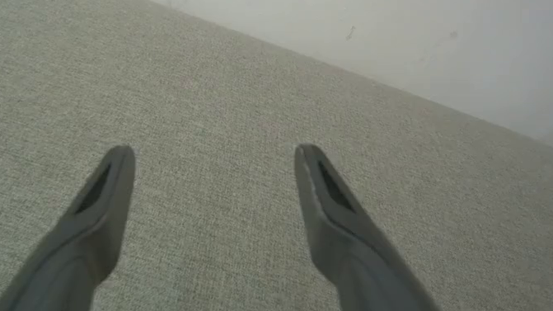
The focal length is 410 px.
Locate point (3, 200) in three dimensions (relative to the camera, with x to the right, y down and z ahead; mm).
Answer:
(-132, 22, 187)

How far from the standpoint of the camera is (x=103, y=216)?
0.081 metres

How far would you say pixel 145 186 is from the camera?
220 millimetres

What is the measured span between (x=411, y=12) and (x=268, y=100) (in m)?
0.309

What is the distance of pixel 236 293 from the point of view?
20.2 centimetres

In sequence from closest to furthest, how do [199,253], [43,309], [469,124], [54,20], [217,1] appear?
[43,309] → [199,253] → [54,20] → [469,124] → [217,1]

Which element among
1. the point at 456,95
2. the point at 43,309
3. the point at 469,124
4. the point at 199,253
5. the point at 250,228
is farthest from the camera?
the point at 456,95

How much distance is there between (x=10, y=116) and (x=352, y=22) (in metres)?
0.443

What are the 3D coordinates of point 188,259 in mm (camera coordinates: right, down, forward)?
(-44, 50, 203)

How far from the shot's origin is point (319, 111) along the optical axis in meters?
0.338

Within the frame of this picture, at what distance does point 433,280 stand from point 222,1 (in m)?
0.432

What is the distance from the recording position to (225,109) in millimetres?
293

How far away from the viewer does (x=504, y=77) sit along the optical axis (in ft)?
1.917

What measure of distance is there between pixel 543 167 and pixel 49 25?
1.549 feet

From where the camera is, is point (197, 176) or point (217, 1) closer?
point (197, 176)

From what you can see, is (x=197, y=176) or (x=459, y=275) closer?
(x=197, y=176)

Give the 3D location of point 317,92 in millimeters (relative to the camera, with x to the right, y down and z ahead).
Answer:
(36, -56, 365)

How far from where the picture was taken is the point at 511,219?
32.7 centimetres

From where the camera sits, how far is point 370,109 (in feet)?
1.248

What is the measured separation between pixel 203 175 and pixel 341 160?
4.17 inches

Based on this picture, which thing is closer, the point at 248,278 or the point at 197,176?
the point at 248,278

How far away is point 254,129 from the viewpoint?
0.943 feet

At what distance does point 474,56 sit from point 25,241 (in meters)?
0.569
